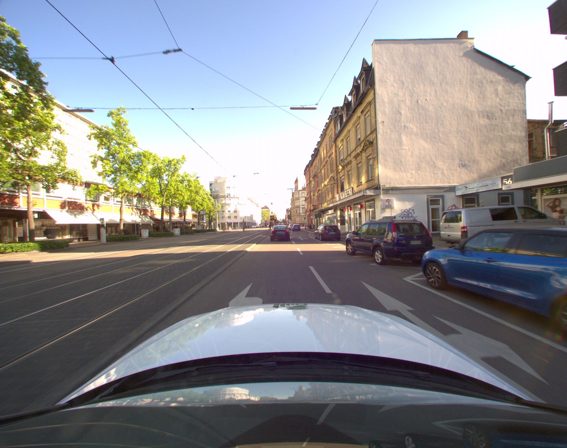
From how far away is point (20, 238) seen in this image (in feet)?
74.1

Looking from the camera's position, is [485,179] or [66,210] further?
[66,210]

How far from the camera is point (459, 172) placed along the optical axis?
17.0m

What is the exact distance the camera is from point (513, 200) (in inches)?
668

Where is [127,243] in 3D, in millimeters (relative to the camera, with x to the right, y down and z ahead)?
(-19401, 2490, 25713)

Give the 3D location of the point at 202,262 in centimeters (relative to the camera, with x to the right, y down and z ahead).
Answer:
(-348, 162, 866)

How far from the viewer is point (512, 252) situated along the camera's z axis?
342 cm

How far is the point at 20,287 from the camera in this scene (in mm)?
5861

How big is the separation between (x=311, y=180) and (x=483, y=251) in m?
50.8

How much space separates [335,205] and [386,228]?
19570 millimetres

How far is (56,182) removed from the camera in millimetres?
18810

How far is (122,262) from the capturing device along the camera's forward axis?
959cm

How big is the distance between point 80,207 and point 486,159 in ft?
143

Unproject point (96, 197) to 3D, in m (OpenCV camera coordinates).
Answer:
(-26.68, -3.48, 29.59)

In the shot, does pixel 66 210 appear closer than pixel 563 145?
No

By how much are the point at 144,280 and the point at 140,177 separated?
3607 centimetres

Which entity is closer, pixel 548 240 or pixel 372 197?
pixel 548 240

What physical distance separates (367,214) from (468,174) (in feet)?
26.9

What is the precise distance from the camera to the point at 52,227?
25466 mm

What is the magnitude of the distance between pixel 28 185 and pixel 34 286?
19363 millimetres

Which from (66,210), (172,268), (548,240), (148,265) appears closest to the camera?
(548,240)

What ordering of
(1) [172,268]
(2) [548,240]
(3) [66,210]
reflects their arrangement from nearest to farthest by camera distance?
1. (2) [548,240]
2. (1) [172,268]
3. (3) [66,210]

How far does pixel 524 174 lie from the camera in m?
11.0
